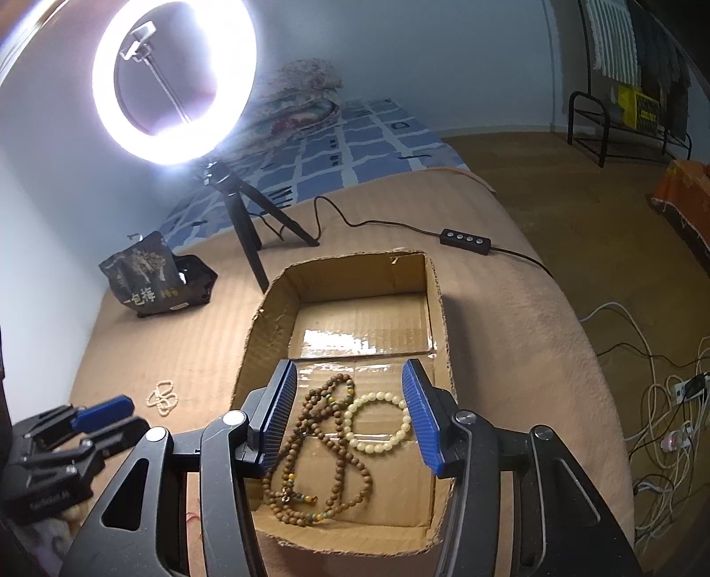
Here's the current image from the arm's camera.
What depth does the camera see the dark snack bag at (155, 279) at, in inches?
15.2 in
Now find how far the open cardboard box at (437, 306) is from the dark snack bag at (155, 279). Use inches.
17.4 in
farther from camera: point (239, 451) or the open cardboard box at (437, 306)?
The open cardboard box at (437, 306)
Please determine how far apart point (434, 304) and point (457, 265) are. Use inches.
4.2 in
Which of point (346, 146) or point (434, 304) is the shorter distance from the camera?
Point (434, 304)
What's the camera depth reading for point (202, 115), in inches?
9.1 in
